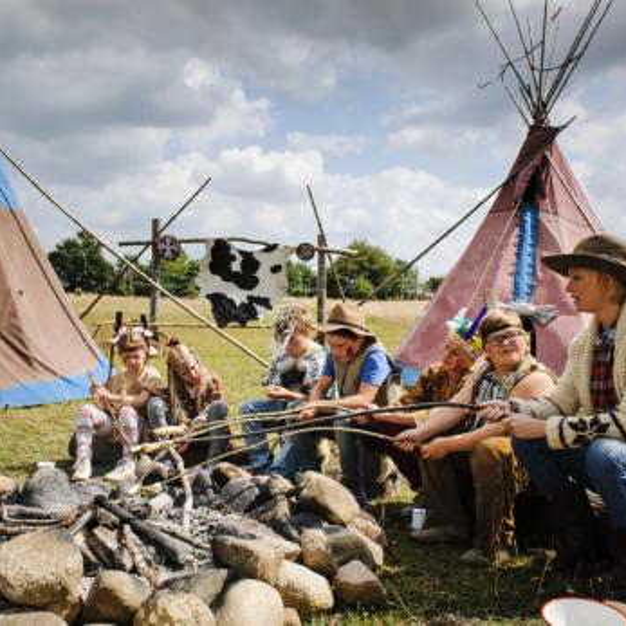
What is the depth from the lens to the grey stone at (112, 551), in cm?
287.4
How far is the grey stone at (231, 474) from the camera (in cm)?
407.0
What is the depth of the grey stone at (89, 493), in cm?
369.9
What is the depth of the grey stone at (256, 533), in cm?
303.1
